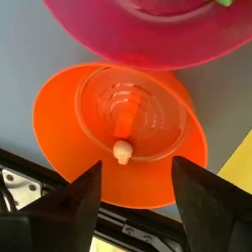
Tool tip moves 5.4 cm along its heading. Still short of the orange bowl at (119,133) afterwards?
yes
